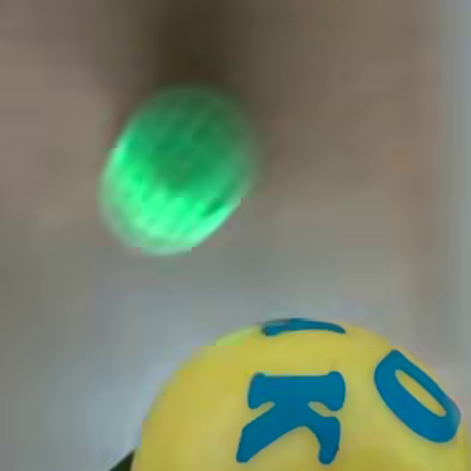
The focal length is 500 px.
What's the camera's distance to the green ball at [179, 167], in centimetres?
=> Approximately 19.3 cm.
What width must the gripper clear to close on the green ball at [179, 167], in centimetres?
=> My estimate is 5.3 cm.
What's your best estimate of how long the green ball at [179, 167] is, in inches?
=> It comes to about 3.0 in.
